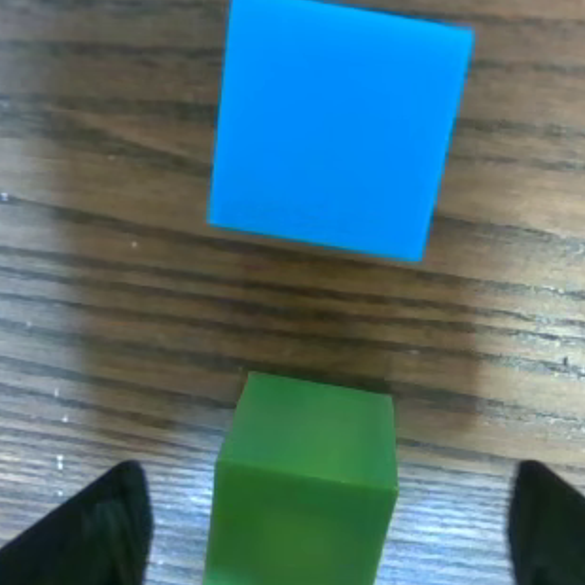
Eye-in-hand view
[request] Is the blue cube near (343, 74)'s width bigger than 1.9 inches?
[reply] no
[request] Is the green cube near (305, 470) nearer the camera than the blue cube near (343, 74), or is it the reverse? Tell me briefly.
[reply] Closer: the blue cube
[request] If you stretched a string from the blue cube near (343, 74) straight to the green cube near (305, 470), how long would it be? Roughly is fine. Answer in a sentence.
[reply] I'd say 2 inches.
